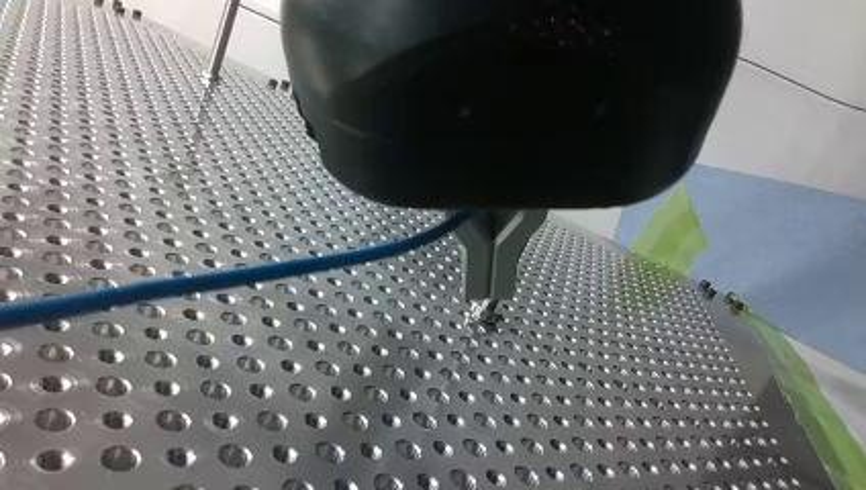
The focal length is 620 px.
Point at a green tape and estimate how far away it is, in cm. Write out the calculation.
Location: (668, 241)
Opposite edges: (652, 214), (702, 249)
Apparent span = sqrt((702 - 652)^2 + (249 - 214)^2) = 61 px
Real span: about 6.9 cm
Distance from the camera = focal length * real span / apparent span = 620 * 6.9 / 61 = 70.1 cm
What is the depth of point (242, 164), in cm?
39.8
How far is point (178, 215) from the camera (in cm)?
29.2
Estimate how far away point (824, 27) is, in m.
1.12
